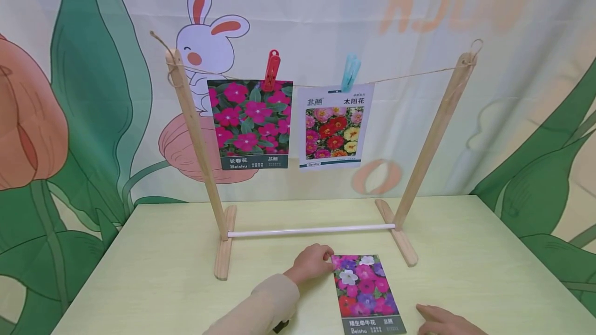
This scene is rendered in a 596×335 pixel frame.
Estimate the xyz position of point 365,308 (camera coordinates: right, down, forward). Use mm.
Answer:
(118, 306, 482)

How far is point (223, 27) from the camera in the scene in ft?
1.37

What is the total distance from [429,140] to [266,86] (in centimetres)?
31.7

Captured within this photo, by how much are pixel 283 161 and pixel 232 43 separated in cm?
24.5

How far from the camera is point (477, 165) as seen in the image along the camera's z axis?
696 millimetres

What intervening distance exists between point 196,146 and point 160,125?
0.19 meters

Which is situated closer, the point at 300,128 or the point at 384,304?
the point at 300,128

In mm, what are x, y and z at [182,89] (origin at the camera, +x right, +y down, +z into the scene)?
(-162, -114, 331)

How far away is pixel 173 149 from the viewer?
56.3cm

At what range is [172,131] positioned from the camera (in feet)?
1.75

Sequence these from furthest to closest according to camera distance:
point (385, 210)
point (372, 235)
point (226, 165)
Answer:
point (385, 210) → point (372, 235) → point (226, 165)

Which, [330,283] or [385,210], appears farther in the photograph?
[385,210]

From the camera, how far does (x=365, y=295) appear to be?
0.50 m

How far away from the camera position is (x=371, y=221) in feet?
2.18

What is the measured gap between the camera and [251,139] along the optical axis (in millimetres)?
394

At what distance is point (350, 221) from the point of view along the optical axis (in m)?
0.67

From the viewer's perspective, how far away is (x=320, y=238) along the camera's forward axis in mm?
608

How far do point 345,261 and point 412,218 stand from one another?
0.870 ft

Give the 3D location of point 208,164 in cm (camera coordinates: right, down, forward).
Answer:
(-16.6, -0.3, 43.1)

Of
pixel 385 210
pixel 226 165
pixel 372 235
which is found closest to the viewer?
pixel 226 165

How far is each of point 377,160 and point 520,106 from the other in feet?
1.13

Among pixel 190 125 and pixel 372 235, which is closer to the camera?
pixel 190 125

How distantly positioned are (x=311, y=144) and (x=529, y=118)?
557 mm
